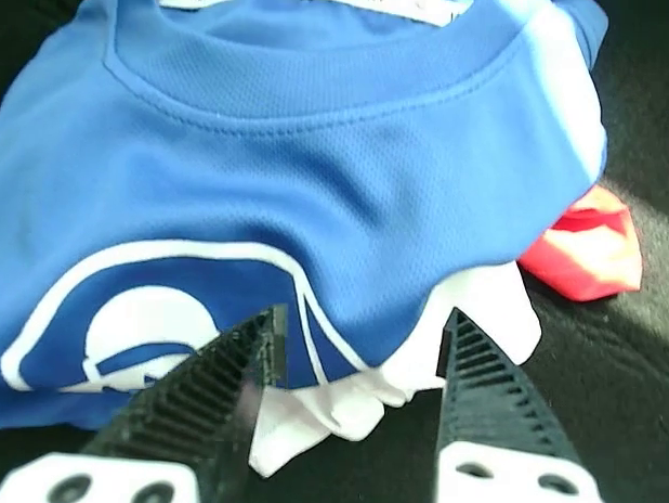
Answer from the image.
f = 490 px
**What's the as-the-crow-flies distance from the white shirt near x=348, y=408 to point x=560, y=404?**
~4.1 in

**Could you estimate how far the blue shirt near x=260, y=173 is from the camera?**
~6.0 in

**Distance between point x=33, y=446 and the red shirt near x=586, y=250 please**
~11.1 in

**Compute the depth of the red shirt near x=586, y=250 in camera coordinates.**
~8.4 in

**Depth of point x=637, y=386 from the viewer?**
~9.2 in

